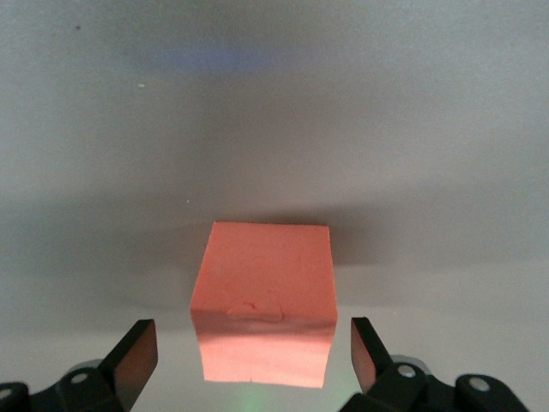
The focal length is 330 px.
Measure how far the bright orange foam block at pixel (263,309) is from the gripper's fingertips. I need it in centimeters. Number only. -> 3.5
